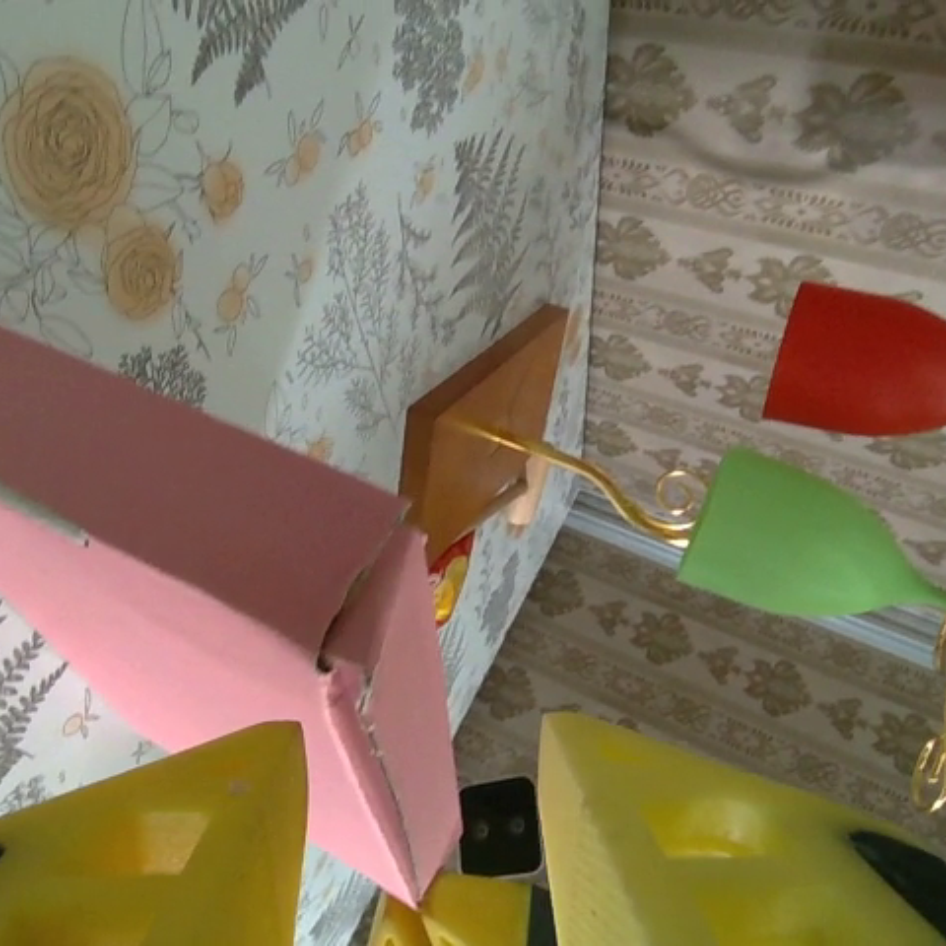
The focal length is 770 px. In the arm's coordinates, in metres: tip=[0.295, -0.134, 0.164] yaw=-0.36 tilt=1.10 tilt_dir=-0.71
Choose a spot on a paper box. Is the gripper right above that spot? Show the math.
Paper box: at (129, 513)
Where the gripper would land: left of the image
Offset right in the image: about 0.015 m
Offset up in the image: about -0.001 m
Image right, in the arm's axes = (cos(yaw), sin(yaw)) = (cos(-0.36), sin(-0.36)) = (0.936, -0.352)
Image up, in the arm's axes = (-sin(yaw), cos(yaw)) = (0.352, 0.936)
Move = offset right * image right + offset up * image up = 0.015 * (0.936, -0.352) + (-0.001) * (0.352, 0.936) = (0.014, -0.006) m
New position = tip + move = (0.295, -0.134) + (0.014, -0.006) = (0.309, -0.140) m
Distance to move = sqrt(0.014^2 + (-0.006)^2) = 0.015 m
Lined up (within 0.02 m)? 0.015 < 0.02, so yes
